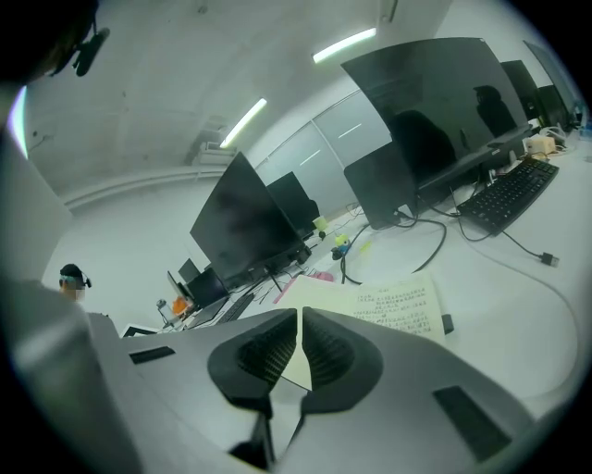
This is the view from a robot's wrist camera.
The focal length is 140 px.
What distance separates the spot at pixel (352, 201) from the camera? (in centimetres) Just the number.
286.2
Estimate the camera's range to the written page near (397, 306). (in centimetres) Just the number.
18.4
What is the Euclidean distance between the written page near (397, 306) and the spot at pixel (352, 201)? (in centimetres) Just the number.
300.7
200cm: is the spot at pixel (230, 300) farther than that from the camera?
No.
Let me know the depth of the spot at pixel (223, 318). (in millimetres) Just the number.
526
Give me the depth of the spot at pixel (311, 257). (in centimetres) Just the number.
66.0
